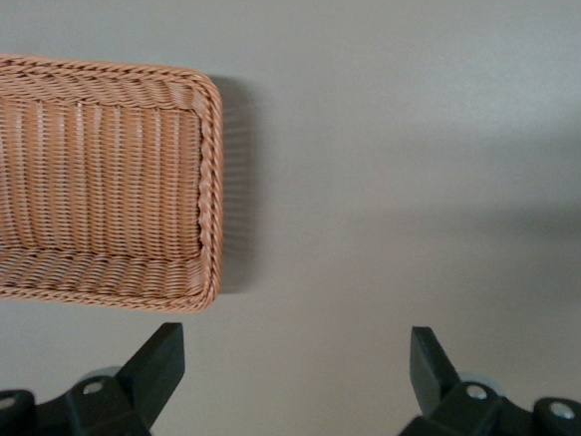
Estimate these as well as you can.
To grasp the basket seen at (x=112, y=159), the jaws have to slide left.
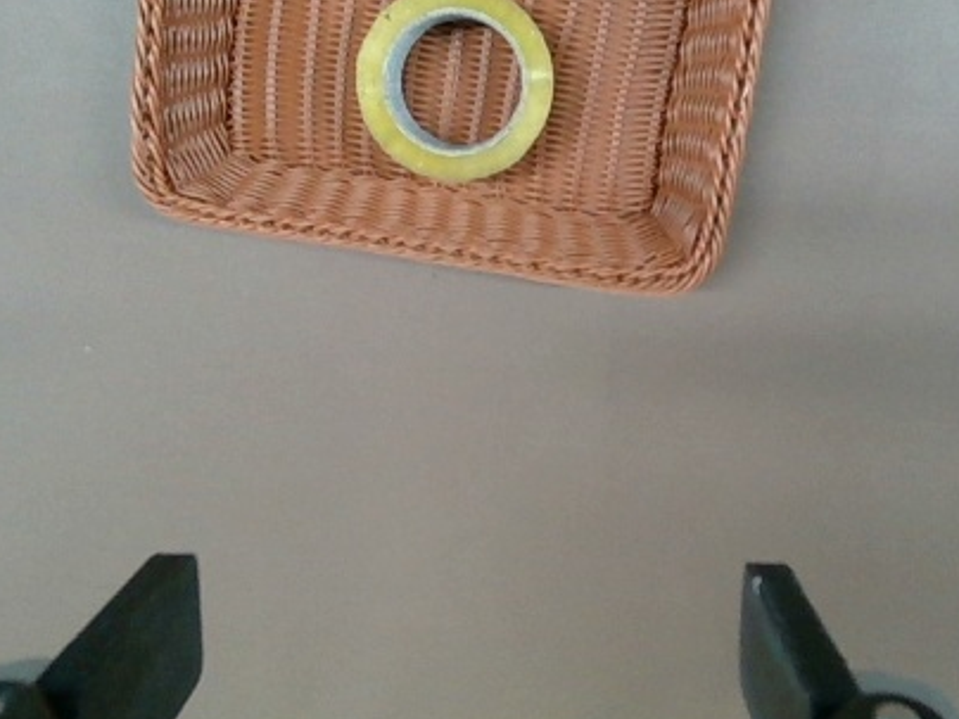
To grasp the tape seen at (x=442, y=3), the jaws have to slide left.
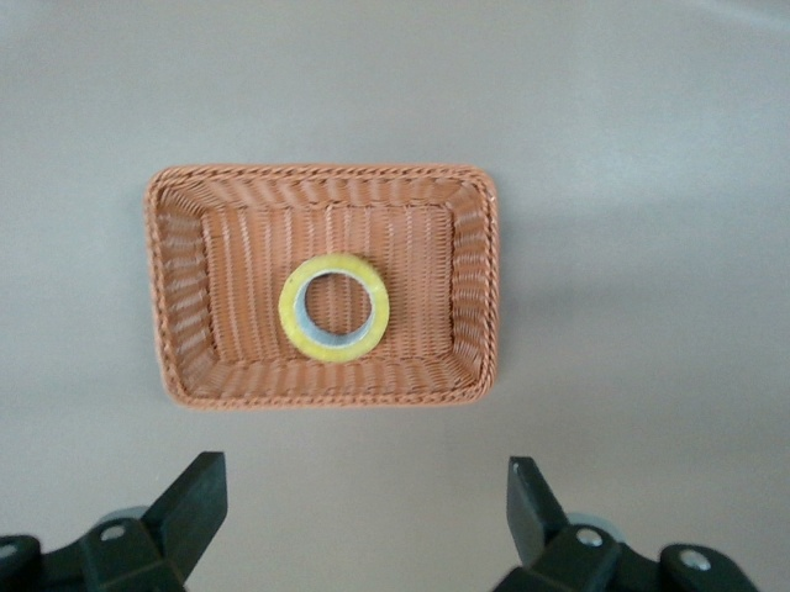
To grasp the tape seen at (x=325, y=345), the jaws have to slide left.
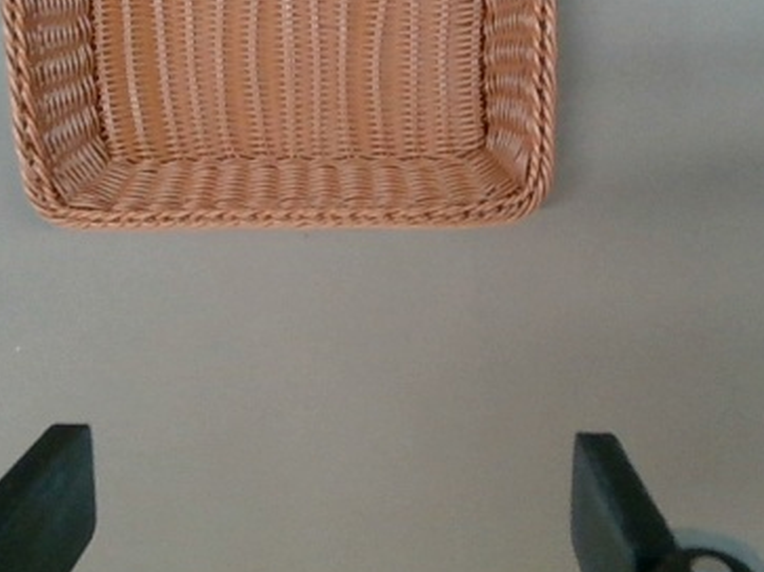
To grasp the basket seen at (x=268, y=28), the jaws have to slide left.
